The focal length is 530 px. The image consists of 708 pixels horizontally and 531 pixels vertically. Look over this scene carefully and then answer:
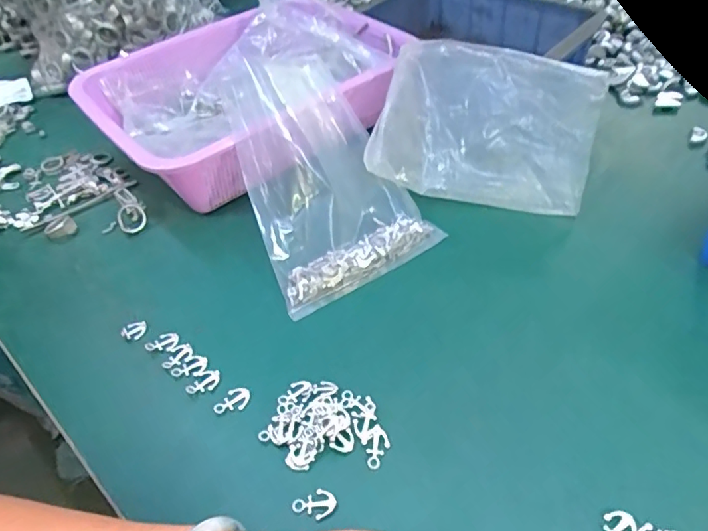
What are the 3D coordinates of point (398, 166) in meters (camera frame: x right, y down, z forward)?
(0.038, -0.085, 0.453)

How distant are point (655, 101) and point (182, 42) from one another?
510 millimetres

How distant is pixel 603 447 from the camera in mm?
317

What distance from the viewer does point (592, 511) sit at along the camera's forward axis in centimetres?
29.2

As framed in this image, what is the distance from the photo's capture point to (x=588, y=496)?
297 millimetres

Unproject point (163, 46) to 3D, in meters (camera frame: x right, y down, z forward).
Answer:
(-0.204, -0.234, 0.563)

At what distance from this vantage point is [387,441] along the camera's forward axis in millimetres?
329

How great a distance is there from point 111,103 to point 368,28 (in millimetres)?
276

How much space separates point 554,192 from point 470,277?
0.11m

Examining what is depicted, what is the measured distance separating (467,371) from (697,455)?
14.0cm

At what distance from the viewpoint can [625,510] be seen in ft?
0.95

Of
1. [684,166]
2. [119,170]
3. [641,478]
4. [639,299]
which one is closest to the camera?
[641,478]

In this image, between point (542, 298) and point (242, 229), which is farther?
point (242, 229)

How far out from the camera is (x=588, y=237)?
1.434 ft

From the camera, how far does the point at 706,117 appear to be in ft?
1.76

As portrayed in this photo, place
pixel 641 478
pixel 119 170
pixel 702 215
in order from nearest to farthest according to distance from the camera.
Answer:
1. pixel 641 478
2. pixel 702 215
3. pixel 119 170

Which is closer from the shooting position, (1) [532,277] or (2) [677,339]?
(2) [677,339]

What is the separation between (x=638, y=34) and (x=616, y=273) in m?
0.39

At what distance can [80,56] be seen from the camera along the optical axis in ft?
2.09

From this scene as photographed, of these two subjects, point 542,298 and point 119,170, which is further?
point 119,170

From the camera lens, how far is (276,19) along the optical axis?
558 mm

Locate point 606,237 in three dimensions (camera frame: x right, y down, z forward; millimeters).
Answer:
(209, -23, 436)

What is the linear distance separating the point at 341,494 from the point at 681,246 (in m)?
0.33
